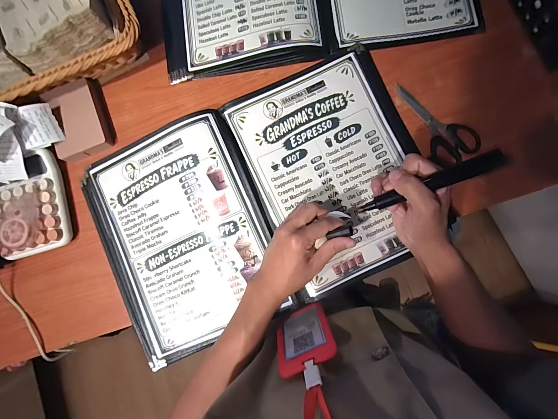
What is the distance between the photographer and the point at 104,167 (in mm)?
415

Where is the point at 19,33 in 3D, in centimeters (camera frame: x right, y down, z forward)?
(-34.6, -23.5, 36.0)

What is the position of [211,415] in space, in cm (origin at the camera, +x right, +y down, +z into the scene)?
(-6.5, 19.8, 25.9)

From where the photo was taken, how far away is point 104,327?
412mm

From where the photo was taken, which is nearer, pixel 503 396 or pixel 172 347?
pixel 503 396

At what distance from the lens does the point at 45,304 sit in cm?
41.8

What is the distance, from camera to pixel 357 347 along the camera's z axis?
30.8 centimetres

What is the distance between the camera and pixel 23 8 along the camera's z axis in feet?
1.190

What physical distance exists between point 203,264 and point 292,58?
33.6 centimetres

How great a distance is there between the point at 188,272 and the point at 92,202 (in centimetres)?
19.3

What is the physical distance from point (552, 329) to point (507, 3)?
1.498 metres

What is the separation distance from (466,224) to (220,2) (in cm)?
139.2

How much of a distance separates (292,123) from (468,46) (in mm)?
292

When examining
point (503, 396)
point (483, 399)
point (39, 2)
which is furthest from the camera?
point (39, 2)

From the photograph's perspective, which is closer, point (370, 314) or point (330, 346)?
point (330, 346)

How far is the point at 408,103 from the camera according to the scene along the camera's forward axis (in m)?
0.405

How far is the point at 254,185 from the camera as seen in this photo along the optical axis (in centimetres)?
38.9

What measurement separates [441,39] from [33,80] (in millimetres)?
599

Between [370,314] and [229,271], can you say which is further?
[229,271]

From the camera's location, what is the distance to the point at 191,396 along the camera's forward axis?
0.304 metres

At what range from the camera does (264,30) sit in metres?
0.400

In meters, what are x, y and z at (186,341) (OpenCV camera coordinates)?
(-0.135, 0.192, 0.393)

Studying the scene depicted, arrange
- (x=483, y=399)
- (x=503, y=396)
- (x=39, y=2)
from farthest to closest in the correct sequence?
1. (x=39, y=2)
2. (x=503, y=396)
3. (x=483, y=399)
